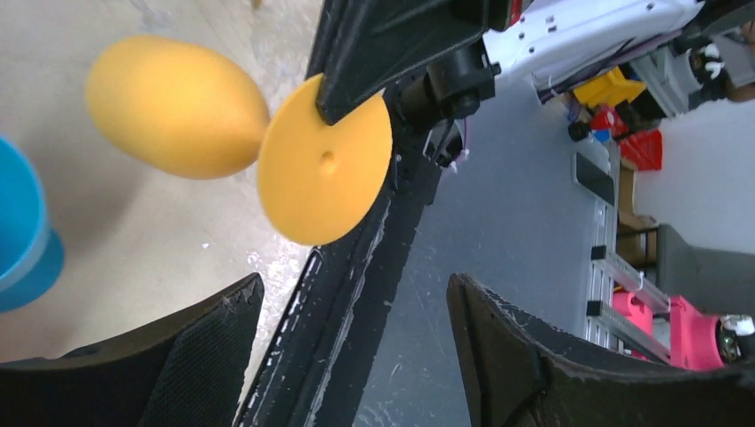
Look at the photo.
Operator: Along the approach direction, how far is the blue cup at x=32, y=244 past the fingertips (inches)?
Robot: Approximately 0.8 in.
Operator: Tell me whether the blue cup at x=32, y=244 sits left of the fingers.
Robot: Yes.
